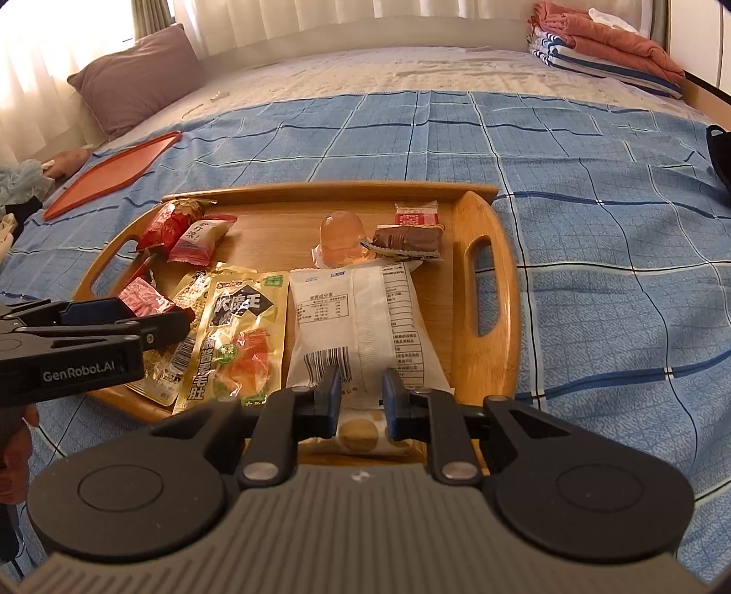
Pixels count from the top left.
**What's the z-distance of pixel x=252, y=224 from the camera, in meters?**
0.316 meters

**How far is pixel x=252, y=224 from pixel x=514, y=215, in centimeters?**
24.8 centimeters

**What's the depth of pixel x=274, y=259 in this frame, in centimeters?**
27.6 centimeters

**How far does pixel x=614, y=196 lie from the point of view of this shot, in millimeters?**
286 millimeters

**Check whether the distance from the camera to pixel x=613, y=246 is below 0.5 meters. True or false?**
true

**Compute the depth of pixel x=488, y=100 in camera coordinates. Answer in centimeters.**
53.6 centimeters

